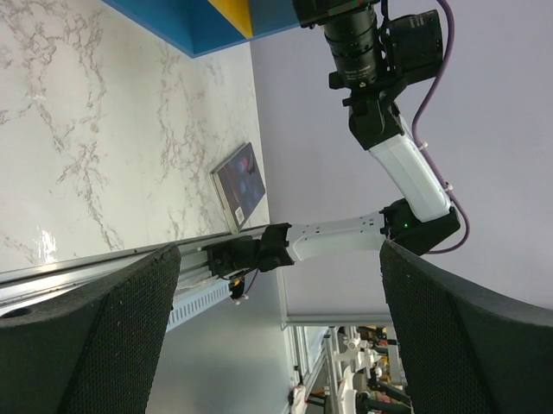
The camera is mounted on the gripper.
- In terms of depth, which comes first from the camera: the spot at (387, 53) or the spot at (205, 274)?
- the spot at (387, 53)
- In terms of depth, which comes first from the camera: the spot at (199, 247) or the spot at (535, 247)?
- the spot at (199, 247)
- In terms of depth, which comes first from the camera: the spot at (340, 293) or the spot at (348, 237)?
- the spot at (348, 237)
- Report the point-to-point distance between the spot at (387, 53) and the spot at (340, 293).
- 732 mm
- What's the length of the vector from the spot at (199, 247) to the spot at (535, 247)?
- 795 mm
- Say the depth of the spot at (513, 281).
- 836 mm
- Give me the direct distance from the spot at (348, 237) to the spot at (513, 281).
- 518 mm
